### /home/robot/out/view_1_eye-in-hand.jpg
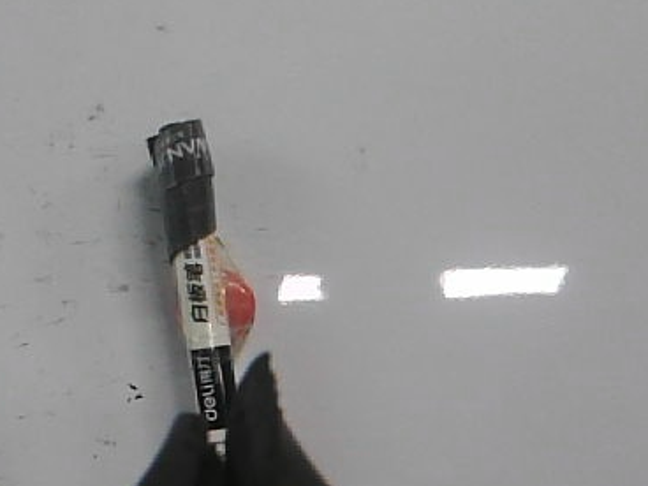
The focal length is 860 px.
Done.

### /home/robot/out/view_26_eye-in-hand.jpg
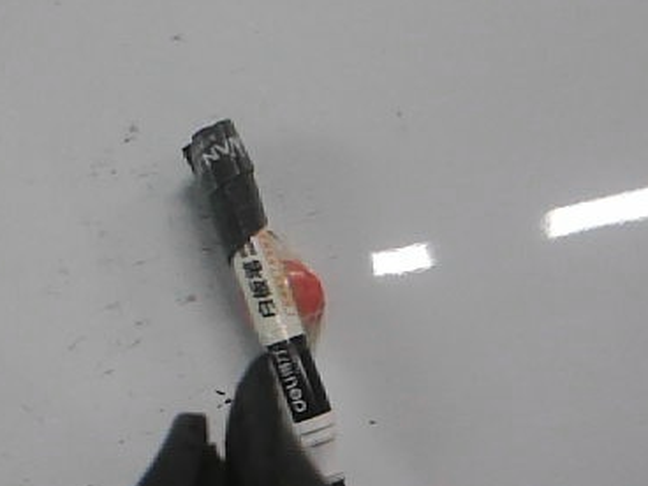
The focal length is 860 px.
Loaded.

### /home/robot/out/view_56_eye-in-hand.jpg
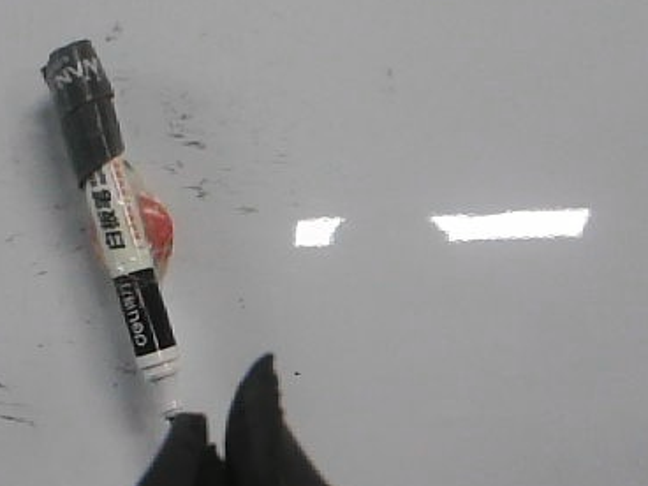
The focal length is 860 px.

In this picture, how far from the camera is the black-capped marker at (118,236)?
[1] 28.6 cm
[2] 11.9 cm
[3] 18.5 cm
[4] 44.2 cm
[1] 28.6 cm
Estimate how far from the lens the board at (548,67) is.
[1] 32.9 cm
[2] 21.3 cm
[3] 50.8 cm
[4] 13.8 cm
[1] 32.9 cm
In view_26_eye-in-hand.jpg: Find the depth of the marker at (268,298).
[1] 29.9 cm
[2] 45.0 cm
[1] 29.9 cm
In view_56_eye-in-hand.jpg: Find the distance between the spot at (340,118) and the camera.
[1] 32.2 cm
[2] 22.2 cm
[1] 32.2 cm
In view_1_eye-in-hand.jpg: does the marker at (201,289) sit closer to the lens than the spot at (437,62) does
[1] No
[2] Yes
[2] Yes
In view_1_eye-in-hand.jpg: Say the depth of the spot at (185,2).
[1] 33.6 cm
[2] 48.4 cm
[1] 33.6 cm
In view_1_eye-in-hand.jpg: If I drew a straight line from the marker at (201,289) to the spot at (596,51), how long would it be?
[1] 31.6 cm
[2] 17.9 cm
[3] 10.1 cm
[2] 17.9 cm
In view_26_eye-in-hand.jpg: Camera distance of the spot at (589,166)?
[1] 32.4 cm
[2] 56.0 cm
[1] 32.4 cm
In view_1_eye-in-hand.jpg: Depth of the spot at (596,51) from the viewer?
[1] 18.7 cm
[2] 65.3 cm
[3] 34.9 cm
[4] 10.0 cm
[3] 34.9 cm
